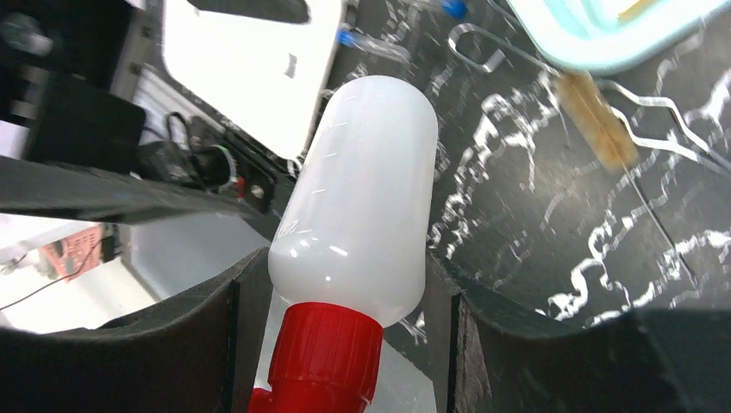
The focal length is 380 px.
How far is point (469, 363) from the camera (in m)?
0.084
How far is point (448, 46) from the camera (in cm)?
34.4
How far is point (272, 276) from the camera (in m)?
0.130
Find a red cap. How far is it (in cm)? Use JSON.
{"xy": [323, 369], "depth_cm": 10.3}
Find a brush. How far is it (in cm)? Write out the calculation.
Position in the image: (584, 105)
Opposite edges: (563, 72), (627, 167)
Span in the image = √((627 − 563)² + (167 − 72)²) = 115 px
True span ≈ 8.8 cm
Depth = focal length × true span / span in the image = 380 × 8.8 / 115 = 29.1 cm
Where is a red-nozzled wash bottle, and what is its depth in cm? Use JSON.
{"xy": [346, 253], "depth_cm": 11.7}
